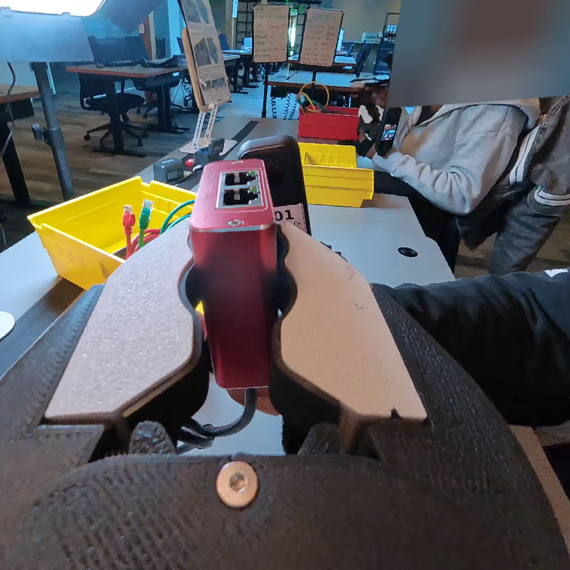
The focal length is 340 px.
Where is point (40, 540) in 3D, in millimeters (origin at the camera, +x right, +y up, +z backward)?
(-32, -33, -44)

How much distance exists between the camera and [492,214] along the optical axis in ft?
3.359

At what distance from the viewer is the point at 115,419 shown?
0.062m

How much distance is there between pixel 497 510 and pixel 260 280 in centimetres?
6.6

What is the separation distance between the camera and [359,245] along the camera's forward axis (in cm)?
67.8

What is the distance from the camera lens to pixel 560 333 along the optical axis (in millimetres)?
381

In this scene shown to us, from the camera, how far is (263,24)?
2.045m

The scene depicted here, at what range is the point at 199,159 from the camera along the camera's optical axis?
3.221ft

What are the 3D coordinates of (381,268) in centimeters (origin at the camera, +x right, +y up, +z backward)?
(15.9, 3.4, -61.7)

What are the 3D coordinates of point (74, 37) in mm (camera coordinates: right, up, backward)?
(-397, 467, -549)

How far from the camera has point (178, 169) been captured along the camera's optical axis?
2.819ft

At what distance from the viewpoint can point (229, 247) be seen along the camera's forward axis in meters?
0.094

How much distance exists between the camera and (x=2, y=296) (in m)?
0.444
